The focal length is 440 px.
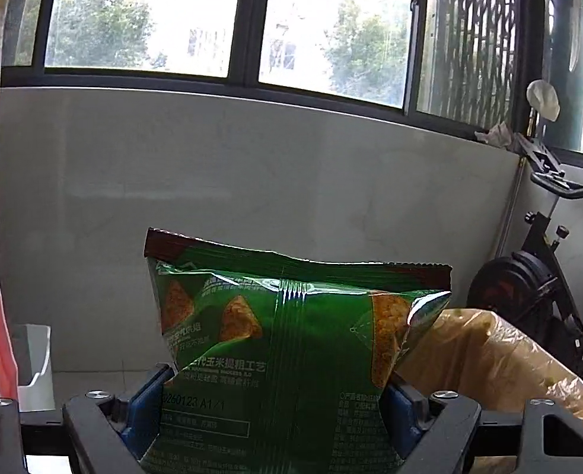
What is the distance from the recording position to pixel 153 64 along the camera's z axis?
1.416 meters

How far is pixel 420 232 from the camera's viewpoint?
1.836 m

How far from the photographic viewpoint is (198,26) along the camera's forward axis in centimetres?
143.7

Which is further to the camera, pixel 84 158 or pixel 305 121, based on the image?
pixel 305 121

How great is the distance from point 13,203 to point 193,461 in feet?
4.543

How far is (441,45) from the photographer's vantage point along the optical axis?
1.880 meters

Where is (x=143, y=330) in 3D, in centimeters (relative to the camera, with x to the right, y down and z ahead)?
(-52.2, 32.5, 148.1)

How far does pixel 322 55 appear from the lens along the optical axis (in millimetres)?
1642

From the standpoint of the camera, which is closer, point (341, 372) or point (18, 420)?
point (18, 420)

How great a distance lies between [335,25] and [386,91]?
13.89 inches

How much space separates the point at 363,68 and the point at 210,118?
2.352ft

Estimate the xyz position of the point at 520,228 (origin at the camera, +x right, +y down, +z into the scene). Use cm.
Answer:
(109.4, -5.8, 192.5)

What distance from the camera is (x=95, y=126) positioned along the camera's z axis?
1.254 metres

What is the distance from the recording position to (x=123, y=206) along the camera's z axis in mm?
1349

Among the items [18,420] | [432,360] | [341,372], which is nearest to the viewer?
[18,420]

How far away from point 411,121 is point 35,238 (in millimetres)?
1515

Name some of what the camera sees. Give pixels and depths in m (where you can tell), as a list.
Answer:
- big green chip bag (291,336): 0.118 m
- white bin (33,365)

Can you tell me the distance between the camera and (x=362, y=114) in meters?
1.703
